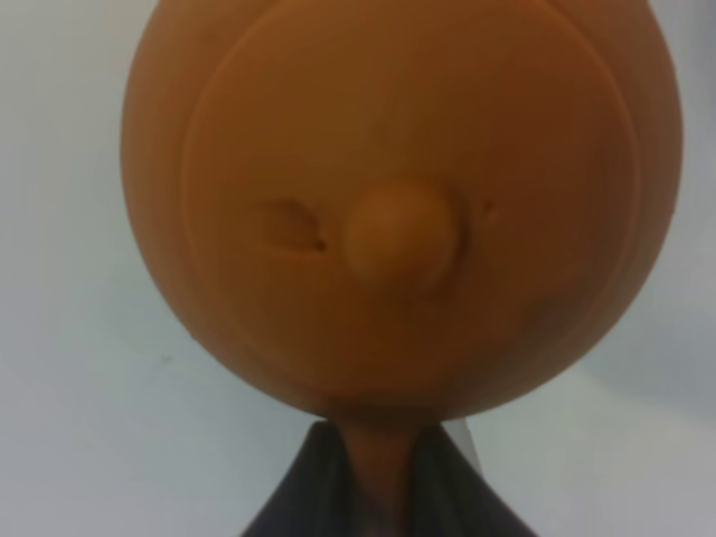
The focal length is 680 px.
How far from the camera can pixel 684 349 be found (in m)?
0.19

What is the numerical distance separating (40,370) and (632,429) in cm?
20.2

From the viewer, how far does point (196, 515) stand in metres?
0.27

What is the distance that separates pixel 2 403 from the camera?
24.8 centimetres

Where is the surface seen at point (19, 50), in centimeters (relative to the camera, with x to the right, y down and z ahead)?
(-10.6, -6.9, 21.1)

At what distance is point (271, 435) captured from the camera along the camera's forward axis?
0.26 metres

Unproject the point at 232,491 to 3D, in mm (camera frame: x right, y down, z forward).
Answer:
(-51, 85, 265)

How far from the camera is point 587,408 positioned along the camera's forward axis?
0.729 feet

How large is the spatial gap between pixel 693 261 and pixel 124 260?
0.18m

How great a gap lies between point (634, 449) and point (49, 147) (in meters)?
0.21

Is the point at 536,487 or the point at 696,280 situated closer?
the point at 696,280

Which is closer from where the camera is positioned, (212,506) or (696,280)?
(696,280)

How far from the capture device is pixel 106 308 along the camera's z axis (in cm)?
24.2

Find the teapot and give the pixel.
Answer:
[397,201]

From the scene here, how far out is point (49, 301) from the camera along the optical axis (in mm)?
238

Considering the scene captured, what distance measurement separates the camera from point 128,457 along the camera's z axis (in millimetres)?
260

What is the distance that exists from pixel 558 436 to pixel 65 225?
0.18m
